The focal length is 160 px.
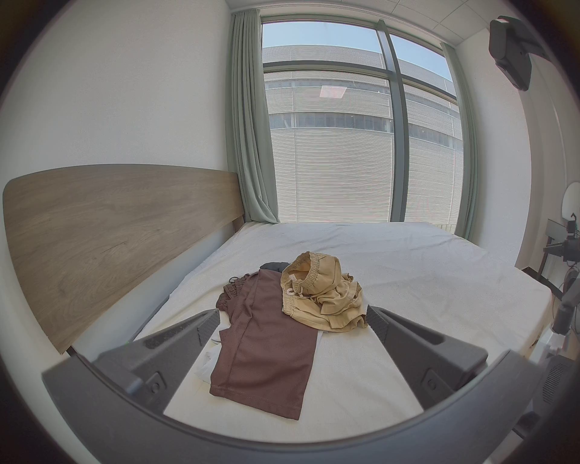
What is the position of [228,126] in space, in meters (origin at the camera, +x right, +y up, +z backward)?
(-0.540, 0.942, -1.168)

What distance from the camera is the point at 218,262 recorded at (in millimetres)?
713

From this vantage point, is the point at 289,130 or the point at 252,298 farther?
the point at 289,130

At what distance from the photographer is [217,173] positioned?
983 mm

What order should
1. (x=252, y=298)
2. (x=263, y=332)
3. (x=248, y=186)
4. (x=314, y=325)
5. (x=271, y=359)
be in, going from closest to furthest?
(x=271, y=359), (x=263, y=332), (x=314, y=325), (x=252, y=298), (x=248, y=186)

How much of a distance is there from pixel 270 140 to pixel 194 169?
0.771 m

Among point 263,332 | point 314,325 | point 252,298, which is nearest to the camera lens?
point 263,332

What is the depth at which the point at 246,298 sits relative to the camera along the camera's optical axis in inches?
16.35

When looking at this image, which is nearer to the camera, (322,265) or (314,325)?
(314,325)

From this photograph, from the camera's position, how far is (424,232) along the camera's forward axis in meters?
1.070

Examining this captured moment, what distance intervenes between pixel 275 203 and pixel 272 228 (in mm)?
281

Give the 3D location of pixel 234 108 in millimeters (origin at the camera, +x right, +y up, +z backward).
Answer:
(-481, 1078, -1098)

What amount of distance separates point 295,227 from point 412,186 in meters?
1.327

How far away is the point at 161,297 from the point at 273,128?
5.117ft

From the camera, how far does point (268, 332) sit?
0.332 meters

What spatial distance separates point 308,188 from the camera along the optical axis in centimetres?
149.6

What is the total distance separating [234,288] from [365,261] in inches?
23.47

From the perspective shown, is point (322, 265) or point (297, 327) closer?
point (297, 327)

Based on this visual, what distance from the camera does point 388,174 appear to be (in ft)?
4.748

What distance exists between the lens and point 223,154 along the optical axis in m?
1.159

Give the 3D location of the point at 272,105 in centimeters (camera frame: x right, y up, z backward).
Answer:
(-17.2, 124.5, -127.1)

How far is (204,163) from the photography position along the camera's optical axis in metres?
0.899

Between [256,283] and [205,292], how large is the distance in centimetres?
20.3
